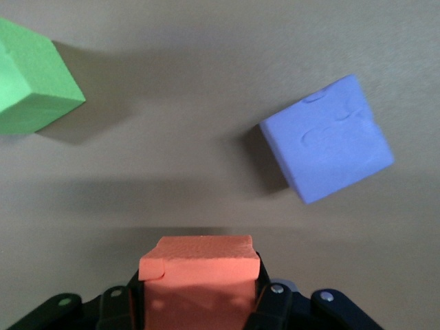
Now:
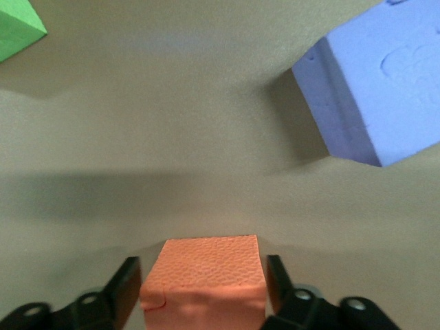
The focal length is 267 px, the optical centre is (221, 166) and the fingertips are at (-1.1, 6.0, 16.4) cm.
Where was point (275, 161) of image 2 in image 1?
[249, 190]
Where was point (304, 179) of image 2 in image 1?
[271, 203]
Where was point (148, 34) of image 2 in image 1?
[156, 100]
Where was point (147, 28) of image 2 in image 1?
[155, 96]
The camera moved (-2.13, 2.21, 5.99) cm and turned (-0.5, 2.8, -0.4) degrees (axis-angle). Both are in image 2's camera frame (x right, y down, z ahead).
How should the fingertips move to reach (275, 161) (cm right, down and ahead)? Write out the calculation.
Match in image 1: (249, 190)
Lens distortion: small
With the camera's turn undone = (249, 190) rotated by (0.5, -2.8, 0.4) degrees = (236, 188)
Disparity in x = 236 - 275 = -39 px
Pixels from centre = 236 - 221 = 15 px
Depth = (focal length * move right - pixels from centre * move ahead) / disparity = (267 * (-2.13) - 15 * 5.99) / (-39) = (-568.71 - 89.85) / (-39) = -658.56 / (-39) = 16.9 cm
Right of the camera = (x - centre x) * depth / focal length = (275 - 221) * 16.9 / 267 = 3.4 cm
Down from the camera = (y - centre y) * depth / focal length = (161 - 166) * 16.9 / 267 = -0.3 cm
From the fingertips = (right, down, depth) - fingertips = (3.4, -0.3, 16.9) - (-1.1, 6.0, 16.4) = (4.5, -6.3, 0.5) cm
Between the fingers? no
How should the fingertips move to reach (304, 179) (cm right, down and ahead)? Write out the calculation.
Match in image 1: (271, 203)
Lens distortion: small
With the camera's turn undone = (271, 203) rotated by (0.5, -2.8, 0.4) degrees = (257, 201)
Disparity in x = 257 - 304 = -47 px
Pixels from centre = 257 - 221 = 36 px
Depth = (focal length * move right - pixels from centre * move ahead) / disparity = (267 * (-2.13) - 36 * 5.99) / (-47) = (-568.71 - 215.64) / (-47) = -784.35 / (-47) = 16.7 cm
Right of the camera = (x - centre x) * depth / focal length = (304 - 221) * 16.7 / 267 = 5.2 cm
Down from the camera = (y - centre y) * depth / focal length = (179 - 166) * 16.7 / 267 = 0.8 cm
From the fingertips = (right, down, depth) - fingertips = (5.2, 0.8, 16.7) - (-1.1, 6.0, 16.4) = (6.3, -5.2, 0.3) cm
Between the fingers? no
